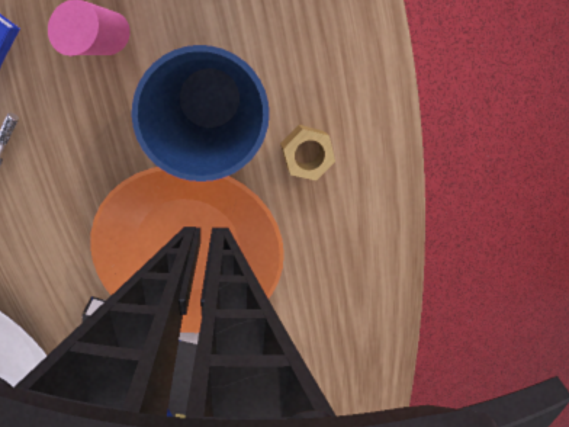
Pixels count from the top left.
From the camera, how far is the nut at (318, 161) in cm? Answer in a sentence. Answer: Relative to the camera, the nut at (318, 161) sits at a depth of 25 cm.
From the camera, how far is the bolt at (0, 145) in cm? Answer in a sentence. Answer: Relative to the camera, the bolt at (0, 145) sits at a depth of 21 cm.
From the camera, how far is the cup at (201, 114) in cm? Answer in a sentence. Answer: Relative to the camera, the cup at (201, 114) sits at a depth of 23 cm.
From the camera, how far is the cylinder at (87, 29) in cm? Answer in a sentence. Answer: Relative to the camera, the cylinder at (87, 29) sits at a depth of 15 cm.
